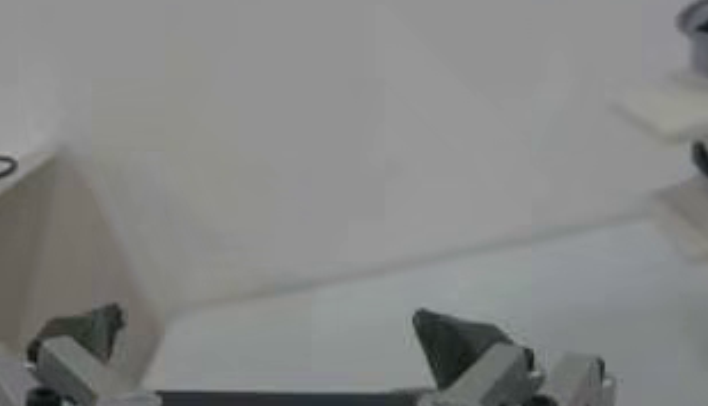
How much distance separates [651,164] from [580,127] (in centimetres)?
7.1

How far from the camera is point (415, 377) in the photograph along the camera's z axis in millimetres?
568

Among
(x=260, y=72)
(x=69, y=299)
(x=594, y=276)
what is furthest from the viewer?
(x=69, y=299)

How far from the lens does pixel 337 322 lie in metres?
0.670

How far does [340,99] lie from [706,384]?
36.5 cm

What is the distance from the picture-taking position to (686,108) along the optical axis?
14.28 inches

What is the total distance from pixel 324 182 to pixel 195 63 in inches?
6.55

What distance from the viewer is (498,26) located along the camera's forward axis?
68.3 cm

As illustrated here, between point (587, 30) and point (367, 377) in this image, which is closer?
point (367, 377)

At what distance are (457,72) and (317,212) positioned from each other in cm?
18.5

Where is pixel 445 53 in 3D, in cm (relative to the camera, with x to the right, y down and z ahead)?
(8.0, -13.5, 69.0)

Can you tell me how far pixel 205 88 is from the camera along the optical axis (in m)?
0.699

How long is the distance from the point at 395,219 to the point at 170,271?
231 mm

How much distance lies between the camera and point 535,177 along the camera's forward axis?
72.2 cm

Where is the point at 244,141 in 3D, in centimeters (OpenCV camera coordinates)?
(-10.7, -5.9, 71.5)

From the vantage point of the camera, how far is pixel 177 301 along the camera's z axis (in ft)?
2.513

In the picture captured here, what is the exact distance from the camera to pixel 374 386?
1.855 feet

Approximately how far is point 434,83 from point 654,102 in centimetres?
32.9

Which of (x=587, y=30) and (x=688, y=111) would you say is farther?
(x=587, y=30)

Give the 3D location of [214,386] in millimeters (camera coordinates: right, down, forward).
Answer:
(-114, 146, 610)

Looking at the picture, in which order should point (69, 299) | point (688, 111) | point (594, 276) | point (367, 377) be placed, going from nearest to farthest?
point (688, 111), point (367, 377), point (594, 276), point (69, 299)

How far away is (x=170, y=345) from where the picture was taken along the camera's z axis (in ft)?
2.280

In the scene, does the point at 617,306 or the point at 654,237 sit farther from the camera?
the point at 654,237
